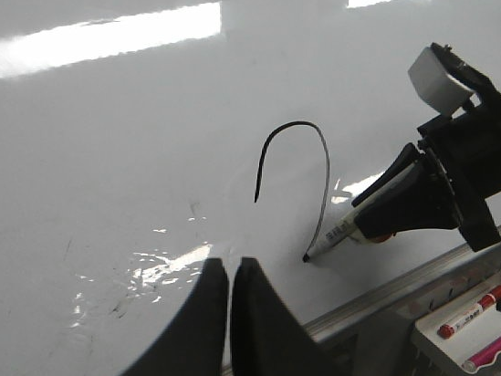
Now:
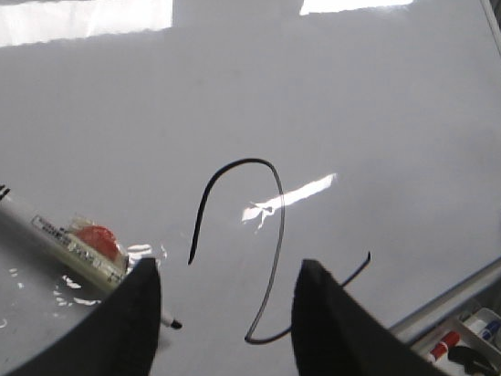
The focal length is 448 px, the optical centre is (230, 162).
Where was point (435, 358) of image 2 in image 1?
[483, 307]
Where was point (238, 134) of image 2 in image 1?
[288, 103]
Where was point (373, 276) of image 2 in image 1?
hidden
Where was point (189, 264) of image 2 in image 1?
[255, 202]
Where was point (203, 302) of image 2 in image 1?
[268, 230]
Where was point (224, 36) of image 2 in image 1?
[273, 26]
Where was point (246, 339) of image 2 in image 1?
[304, 259]
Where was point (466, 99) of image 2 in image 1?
[497, 69]
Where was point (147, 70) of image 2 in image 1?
[215, 57]
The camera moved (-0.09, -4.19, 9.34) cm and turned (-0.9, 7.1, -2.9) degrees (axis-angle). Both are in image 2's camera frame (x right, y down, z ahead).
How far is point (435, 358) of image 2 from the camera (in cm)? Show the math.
Match in image 1: (483, 307)
Lens distortion: small
Corrected for the turn = (483, 307) rotated by (0.9, -7.1, 2.9) degrees = (406, 302)
Parallax in y = 302 - 358 = -56 px
Pixels from centre = 302 - 162 = 140 px
Depth = (focal length * move down - pixels from centre * move ahead) / parallax = (448 * (-4.19) - 140 * 9.34) / (-56) = (-1877.12 - 1307.6) / (-56) = -3184.72 / (-56) = 56.9 cm
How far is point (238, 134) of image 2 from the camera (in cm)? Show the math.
Match in image 1: (288, 103)
Lens distortion: small
Corrected for the turn = (288, 103) rotated by (0.9, -7.1, 2.9) degrees = (235, 98)
Parallax in y = 98 - 134 = -36 px
Pixels from centre = 98 - 162 = -64 px
Depth = (focal length * move down - pixels from centre * move ahead) / parallax = (448 * (-4.19) - (-64) * 9.34) / (-36) = (-1877.12 - (-597.76)) / (-36) = -1279.36 / (-36) = 35.5 cm
